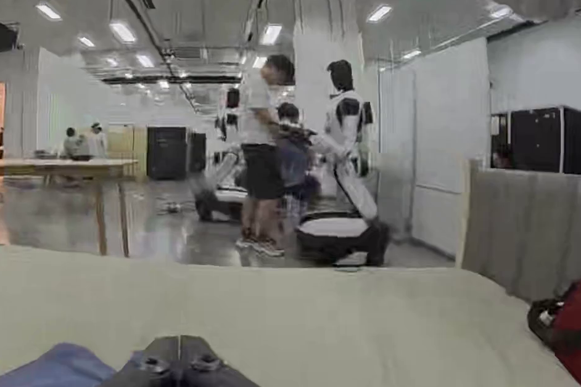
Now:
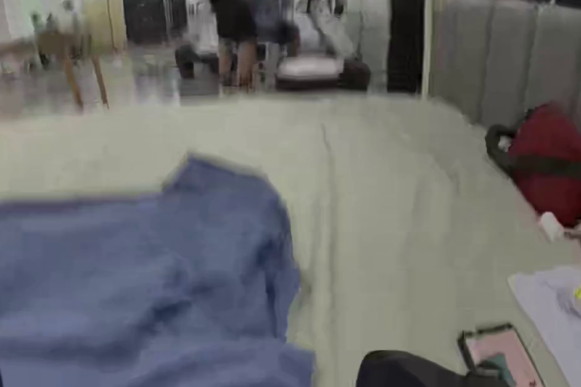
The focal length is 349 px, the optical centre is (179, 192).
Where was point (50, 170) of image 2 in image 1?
[90, 333]
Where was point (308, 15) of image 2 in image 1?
[333, 174]
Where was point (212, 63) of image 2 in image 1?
[233, 212]
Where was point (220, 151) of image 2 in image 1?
[278, 338]
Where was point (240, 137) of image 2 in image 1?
[293, 320]
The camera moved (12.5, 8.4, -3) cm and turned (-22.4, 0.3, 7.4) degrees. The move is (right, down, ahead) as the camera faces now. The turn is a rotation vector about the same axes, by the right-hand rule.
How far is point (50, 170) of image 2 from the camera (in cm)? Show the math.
Match in image 1: (90, 333)
Lens distortion: too large to triangulate
Depth by eye ≈ 74.1 cm
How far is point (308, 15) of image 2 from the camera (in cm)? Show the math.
Match in image 1: (333, 174)
Lens distortion: too large to triangulate
Depth by eye ≈ 224.8 cm
